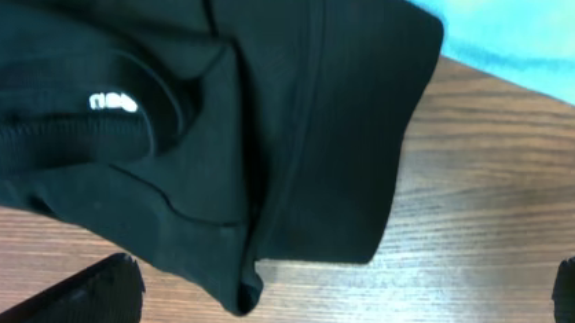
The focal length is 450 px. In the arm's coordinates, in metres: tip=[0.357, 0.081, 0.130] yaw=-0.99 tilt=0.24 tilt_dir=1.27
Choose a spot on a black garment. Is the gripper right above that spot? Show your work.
Black garment: at (172, 72)
Spot straight below the gripper: (388, 122)
Offset right in the image ~ -0.097 m
Offset up in the image ~ 0.027 m
Image right, in the arm's axes = (cos(yaw), sin(yaw)) = (cos(-0.99), sin(-0.99)) = (0.549, -0.836)
Image up, in the arm's axes = (-sin(yaw), cos(yaw)) = (0.836, 0.549)
Move = offset right * image right + offset up * image up = -0.097 * (0.549, -0.836) + 0.027 * (0.836, 0.549) = (-0.031, 0.096) m
New position = tip + move = (0.357, 0.081) + (-0.031, 0.096) = (0.326, 0.177) m
Length of the move = sqrt((-0.031)**2 + 0.096**2) = 0.101 m
Lined up (within 0.02 m)? 0.101 >= 0.02, so no
